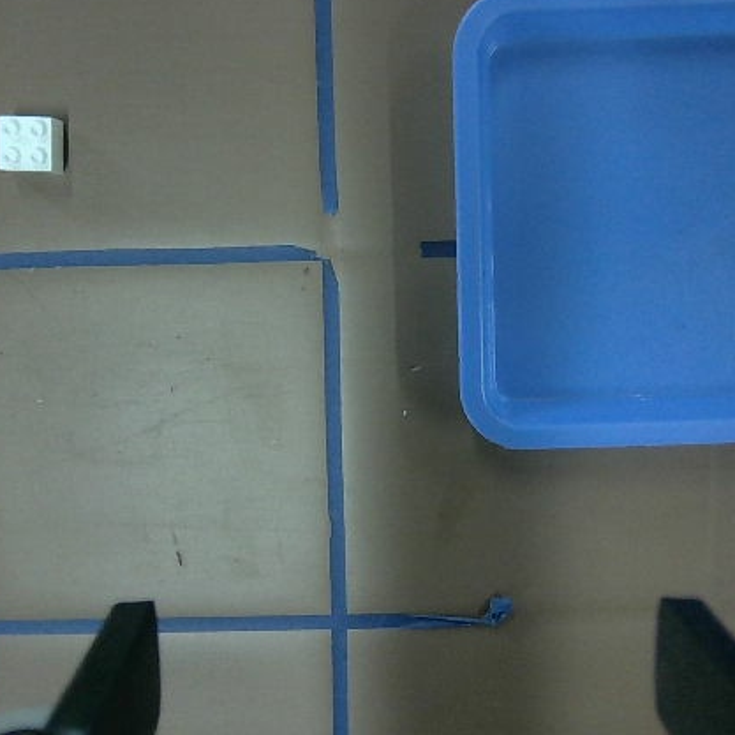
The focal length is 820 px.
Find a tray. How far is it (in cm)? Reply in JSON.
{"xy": [683, 148], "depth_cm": 49.3}
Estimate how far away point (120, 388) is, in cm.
51.8
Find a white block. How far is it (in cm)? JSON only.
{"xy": [32, 140], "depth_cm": 48.5}
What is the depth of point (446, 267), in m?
0.505
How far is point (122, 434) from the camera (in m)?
0.522
